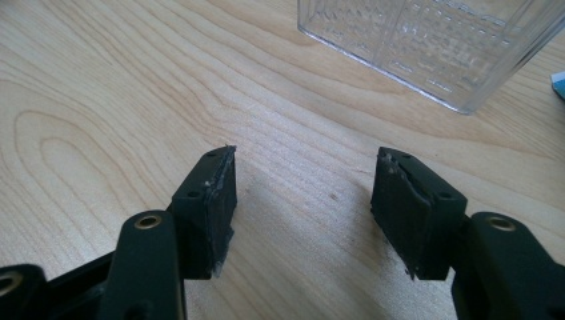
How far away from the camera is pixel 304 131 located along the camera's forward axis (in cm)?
12.4

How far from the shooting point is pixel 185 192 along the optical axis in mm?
69

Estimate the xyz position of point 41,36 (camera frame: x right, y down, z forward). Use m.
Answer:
(-0.128, -0.066, 0.154)

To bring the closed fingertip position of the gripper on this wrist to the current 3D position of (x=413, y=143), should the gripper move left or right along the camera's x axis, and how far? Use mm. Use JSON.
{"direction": "right", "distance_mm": 46}

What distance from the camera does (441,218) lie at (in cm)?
6.6

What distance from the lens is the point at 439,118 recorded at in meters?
0.128

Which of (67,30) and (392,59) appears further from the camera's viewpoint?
(67,30)

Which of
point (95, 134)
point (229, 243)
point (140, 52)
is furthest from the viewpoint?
point (140, 52)

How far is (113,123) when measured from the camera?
12.6cm

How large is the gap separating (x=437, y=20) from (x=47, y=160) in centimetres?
16.3

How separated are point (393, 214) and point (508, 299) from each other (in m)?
0.035

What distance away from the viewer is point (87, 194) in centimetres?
11.0

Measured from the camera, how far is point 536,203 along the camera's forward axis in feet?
0.355

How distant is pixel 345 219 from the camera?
0.105 meters

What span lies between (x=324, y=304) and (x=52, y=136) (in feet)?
0.420

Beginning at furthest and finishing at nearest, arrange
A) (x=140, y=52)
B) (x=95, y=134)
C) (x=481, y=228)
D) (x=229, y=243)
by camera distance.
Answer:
1. (x=140, y=52)
2. (x=95, y=134)
3. (x=229, y=243)
4. (x=481, y=228)

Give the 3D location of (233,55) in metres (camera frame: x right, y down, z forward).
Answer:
(-0.024, -0.053, 0.147)

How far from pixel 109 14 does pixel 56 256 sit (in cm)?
13.5

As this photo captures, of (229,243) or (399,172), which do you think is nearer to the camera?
(399,172)

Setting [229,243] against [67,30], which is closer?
[229,243]

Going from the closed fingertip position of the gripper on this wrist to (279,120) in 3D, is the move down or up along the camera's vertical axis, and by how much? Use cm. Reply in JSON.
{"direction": "up", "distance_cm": 2.4}

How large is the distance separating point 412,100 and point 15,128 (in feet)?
0.576

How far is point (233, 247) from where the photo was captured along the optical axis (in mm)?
100

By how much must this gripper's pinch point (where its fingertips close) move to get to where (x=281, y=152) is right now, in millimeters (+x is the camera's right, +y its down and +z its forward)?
(-9, -9, 6)

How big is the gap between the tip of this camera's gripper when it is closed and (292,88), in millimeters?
46

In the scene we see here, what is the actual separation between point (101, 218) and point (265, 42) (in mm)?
111

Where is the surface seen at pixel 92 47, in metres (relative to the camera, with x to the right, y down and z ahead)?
(-0.099, -0.059, 0.150)
